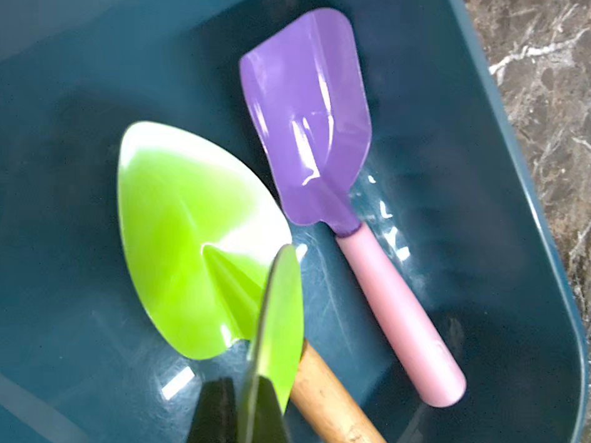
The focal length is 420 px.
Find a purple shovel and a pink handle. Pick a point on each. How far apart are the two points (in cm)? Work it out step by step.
Purple shovel: pixel (300, 72), depth ≈ 18.7 cm
Pink handle: pixel (412, 336), depth ≈ 21.4 cm
Gap across the image ≈ 13.5 cm
Depth gap = 21.4 − 18.7 = 2.7 cm
Straight-line distance = √(gap across the image² + depth gap²) = √(13.5² + 2.7²) = 13.8 cm
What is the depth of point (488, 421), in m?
0.231
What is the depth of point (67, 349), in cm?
16.3
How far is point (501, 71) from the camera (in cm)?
29.2
